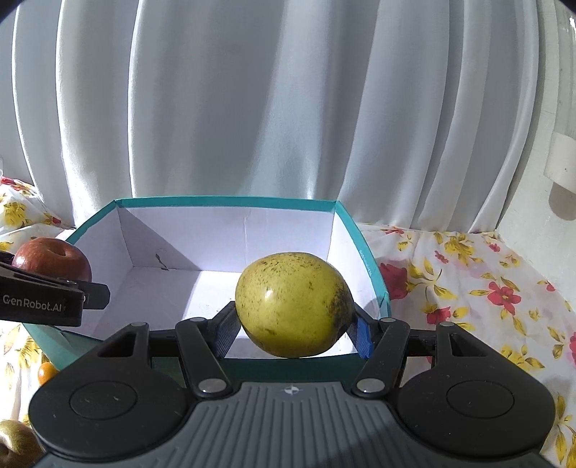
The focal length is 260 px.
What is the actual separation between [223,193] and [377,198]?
10.01 inches

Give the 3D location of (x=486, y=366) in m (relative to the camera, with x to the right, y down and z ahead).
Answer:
(0.053, 0.034, 0.053)

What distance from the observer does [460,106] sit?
1.068 feet

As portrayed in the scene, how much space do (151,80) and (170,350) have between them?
1.190ft

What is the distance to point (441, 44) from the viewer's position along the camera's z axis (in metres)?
0.268

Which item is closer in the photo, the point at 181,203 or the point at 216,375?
the point at 216,375

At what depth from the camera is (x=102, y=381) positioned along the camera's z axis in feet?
0.156

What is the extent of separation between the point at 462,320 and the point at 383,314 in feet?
0.664

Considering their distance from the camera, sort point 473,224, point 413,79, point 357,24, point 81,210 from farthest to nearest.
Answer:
1. point 473,224
2. point 81,210
3. point 413,79
4. point 357,24

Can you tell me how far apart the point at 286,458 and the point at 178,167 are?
1.350 ft

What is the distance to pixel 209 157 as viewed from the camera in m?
0.380

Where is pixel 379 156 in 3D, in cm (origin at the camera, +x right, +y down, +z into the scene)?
(13.6, -13.4, 38.8)

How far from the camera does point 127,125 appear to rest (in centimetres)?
32.6

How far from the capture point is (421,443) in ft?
0.118

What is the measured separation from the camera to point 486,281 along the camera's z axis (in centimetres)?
34.5

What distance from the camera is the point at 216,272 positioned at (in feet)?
1.118

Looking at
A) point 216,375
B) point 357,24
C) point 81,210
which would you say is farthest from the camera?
point 81,210

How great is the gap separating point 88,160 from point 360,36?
0.464 meters

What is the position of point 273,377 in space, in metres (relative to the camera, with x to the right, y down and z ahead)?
(-0.009, 0.063, 0.115)

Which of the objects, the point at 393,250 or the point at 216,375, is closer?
the point at 216,375

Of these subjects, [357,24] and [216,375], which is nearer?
[216,375]

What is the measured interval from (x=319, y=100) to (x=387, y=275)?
10.17 inches

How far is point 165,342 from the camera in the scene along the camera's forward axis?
0.081 m
